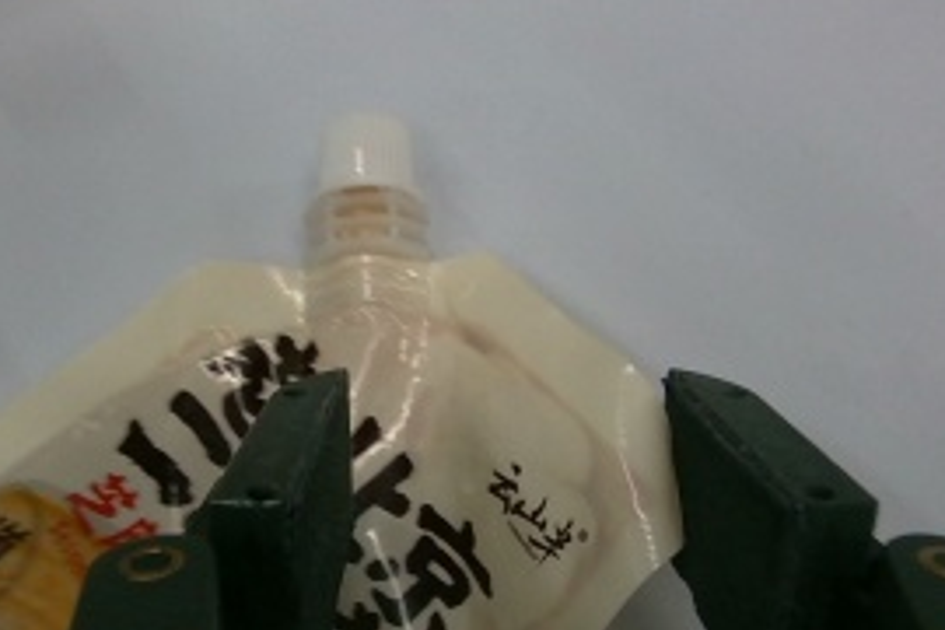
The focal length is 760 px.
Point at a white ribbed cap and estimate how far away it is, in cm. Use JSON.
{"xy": [365, 152], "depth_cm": 13.1}
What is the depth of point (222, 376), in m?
0.122
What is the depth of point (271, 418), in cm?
8.7
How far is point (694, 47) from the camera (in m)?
0.158
